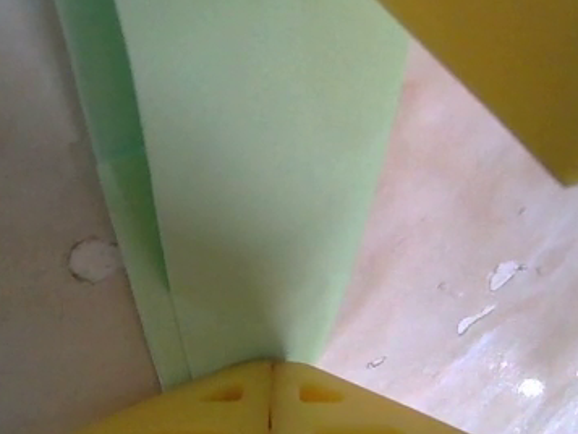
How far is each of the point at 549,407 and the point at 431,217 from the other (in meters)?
0.102

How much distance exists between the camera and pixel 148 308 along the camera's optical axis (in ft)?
0.247

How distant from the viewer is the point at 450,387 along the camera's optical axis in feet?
0.441

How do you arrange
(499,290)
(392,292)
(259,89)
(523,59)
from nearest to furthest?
1. (523,59)
2. (259,89)
3. (392,292)
4. (499,290)

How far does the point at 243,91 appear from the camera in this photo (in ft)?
0.212

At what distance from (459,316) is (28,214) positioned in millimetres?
86

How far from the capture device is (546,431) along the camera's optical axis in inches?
7.25

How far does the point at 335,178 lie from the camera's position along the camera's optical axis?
80 mm

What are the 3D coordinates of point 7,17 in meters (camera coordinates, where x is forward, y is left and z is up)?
(0.051, 0.024, 0.017)

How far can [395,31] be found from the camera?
0.073 meters

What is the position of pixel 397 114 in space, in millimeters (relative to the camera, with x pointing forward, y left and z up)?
(85, -14, 14)

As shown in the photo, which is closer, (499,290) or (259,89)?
(259,89)

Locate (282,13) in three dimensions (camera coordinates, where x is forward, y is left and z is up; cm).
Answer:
(6.3, 0.1, 2.0)

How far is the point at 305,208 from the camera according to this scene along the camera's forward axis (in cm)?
7.9

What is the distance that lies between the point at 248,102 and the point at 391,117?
22 mm

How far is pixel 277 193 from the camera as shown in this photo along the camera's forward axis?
7.5cm

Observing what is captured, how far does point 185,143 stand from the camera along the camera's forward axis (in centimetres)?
6.4

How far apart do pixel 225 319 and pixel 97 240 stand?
0.069ft

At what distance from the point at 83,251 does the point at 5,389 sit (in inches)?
0.71

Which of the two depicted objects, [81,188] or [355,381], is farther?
[355,381]

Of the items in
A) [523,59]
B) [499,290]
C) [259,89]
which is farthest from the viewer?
[499,290]

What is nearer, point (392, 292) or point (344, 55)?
point (344, 55)

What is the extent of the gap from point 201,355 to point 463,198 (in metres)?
0.049
